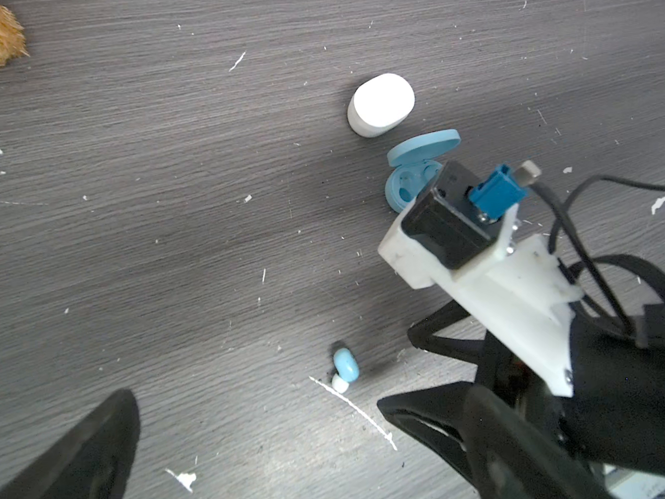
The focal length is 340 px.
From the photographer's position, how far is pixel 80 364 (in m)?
0.209

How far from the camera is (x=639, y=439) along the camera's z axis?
0.154 m

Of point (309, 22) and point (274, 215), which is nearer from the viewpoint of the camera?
point (274, 215)

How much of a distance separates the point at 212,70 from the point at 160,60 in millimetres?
42

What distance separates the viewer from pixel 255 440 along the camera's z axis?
23.5 centimetres

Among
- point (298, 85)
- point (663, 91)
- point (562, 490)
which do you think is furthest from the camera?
point (663, 91)

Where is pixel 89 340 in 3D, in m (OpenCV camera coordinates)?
(-0.160, 0.055, 0.212)

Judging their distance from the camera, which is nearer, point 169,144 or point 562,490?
point 562,490

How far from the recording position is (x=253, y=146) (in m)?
0.267

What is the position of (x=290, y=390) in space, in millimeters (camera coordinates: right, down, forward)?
(-31, 92, 247)

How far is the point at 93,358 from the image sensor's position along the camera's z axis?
0.212 meters

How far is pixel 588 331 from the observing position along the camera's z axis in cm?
17.3

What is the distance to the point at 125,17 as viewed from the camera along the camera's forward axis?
252mm

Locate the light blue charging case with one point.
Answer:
(411, 179)

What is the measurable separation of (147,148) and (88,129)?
0.044 meters

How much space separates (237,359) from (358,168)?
173 millimetres

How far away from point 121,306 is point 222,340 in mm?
73

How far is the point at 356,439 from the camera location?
25.6 centimetres

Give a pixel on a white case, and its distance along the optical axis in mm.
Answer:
[381,104], 280 mm
